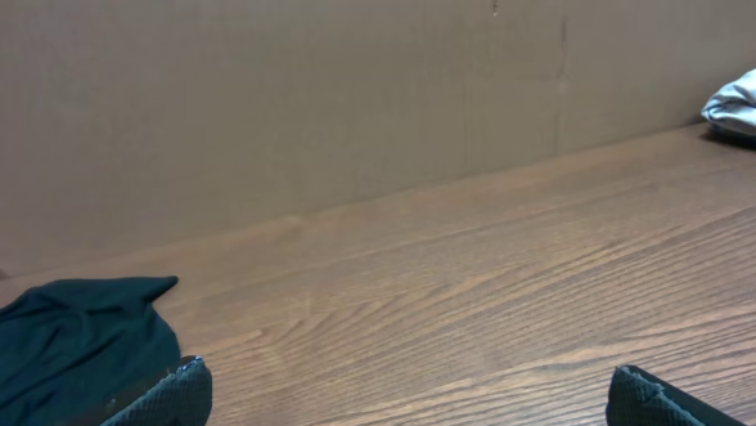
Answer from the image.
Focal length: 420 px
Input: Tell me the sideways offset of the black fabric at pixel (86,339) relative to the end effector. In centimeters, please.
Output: 31.7 cm left
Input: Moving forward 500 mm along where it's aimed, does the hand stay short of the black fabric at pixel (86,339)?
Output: no
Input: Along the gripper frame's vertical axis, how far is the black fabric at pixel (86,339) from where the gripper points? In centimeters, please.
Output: 19.8 cm down
